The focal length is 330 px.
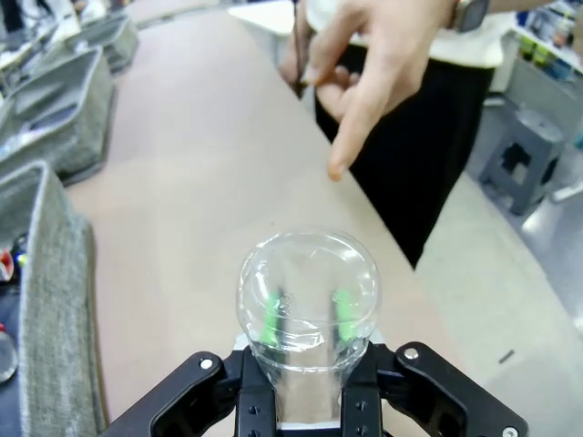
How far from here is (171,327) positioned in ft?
0.784

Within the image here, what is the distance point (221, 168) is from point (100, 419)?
0.892ft

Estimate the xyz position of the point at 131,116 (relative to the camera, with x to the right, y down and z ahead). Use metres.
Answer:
(-0.245, -0.171, 0.456)

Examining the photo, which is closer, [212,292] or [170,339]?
[170,339]

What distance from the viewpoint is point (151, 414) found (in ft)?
0.253

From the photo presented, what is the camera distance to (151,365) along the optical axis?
0.219 meters

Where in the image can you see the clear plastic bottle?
(308, 305)

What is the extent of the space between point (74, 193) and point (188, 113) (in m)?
0.194

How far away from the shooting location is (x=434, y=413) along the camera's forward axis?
8.4cm

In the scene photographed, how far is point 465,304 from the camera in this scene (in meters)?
1.169

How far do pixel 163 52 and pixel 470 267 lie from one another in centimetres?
136.2

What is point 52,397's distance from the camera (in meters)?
0.143

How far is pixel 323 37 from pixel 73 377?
0.978 feet

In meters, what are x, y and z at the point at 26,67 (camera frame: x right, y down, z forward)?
(-1.514, -0.914, 1.308)

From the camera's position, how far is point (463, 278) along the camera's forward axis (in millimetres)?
1248

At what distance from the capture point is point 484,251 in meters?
1.327

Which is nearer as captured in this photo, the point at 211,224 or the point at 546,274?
the point at 211,224
